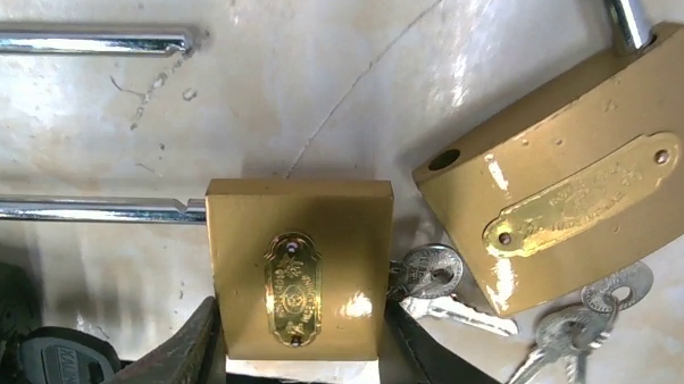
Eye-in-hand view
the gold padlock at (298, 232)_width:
0.04 m
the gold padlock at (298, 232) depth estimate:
0.12 m
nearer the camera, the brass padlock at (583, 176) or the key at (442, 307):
the brass padlock
